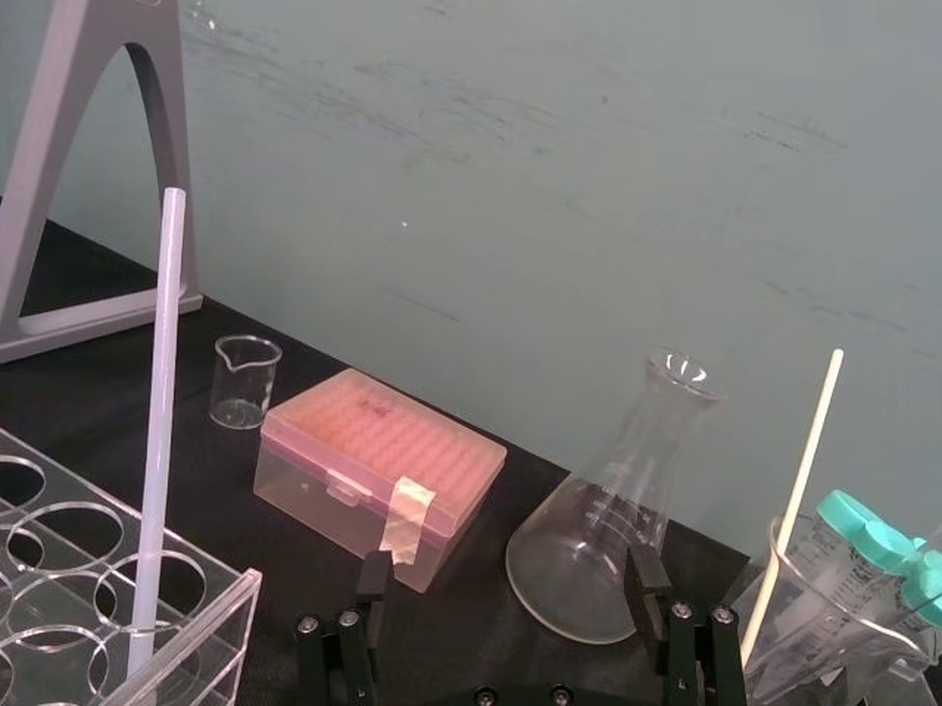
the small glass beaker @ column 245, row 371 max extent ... 6.0 cm
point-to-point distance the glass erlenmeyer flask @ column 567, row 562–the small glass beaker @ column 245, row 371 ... 21.5 cm
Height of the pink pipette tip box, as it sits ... 5.6 cm
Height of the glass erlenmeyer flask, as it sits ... 15.0 cm
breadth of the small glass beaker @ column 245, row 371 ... 3.4 cm
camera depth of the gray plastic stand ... 30.7 cm
